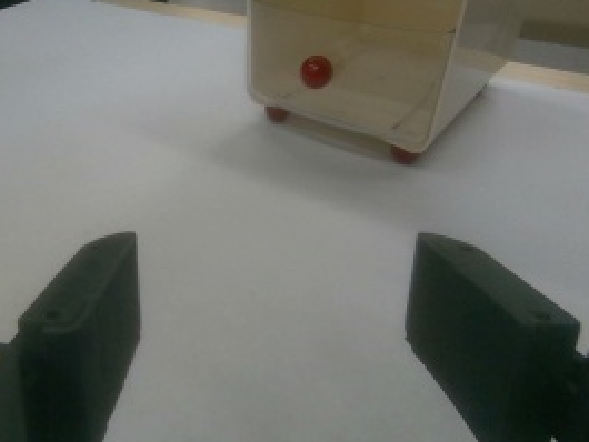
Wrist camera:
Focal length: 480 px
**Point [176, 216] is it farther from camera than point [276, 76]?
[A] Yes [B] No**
B

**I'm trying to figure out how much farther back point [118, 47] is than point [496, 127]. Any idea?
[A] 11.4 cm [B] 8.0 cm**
A

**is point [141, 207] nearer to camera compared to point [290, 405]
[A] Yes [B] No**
B

